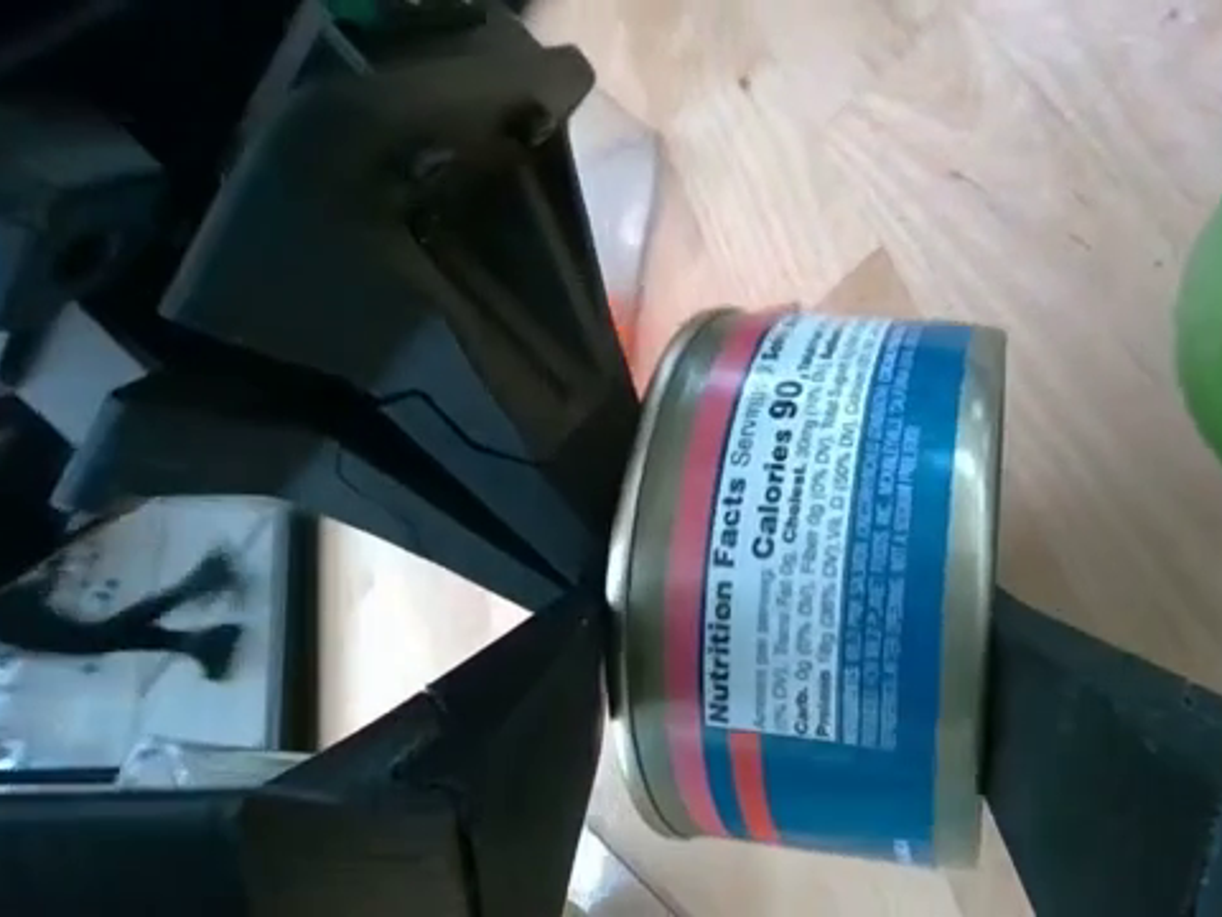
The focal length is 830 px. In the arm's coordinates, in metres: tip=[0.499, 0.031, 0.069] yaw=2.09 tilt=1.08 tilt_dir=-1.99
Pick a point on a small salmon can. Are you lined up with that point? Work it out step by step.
Small salmon can: pixel (815, 584)
Going straight down, the gripper lands at: (1033, 678)
Gap right in the picture ≈ 0.018 m (measured in the arm's xy plane; from this camera angle, the point appears left of the landing spot)
Gap up in the picture ≈ -0.003 m
Picture right, in the arm's axes = (cos(yaw), sin(yaw)) = (cos(2.09), sin(2.09)) = (-0.496, 0.868)
Picture up, in the arm's axes = (-sin(yaw), cos(yaw)) = (-0.868, -0.496)
Move = gap right · picture right + gap up · picture up = 0.018 · (-0.496, 0.868) + (-0.003) · (-0.868, -0.496) = (-0.006, 0.017) m
Goal = tip + move = (0.499, 0.031) + (-0.006, 0.017) = (0.493, 0.048) m
Length of the move = √((-0.006)² + 0.017²) = 0.018 m
Lined up (within 0.02 m)? 0.018 < 0.02, so yes
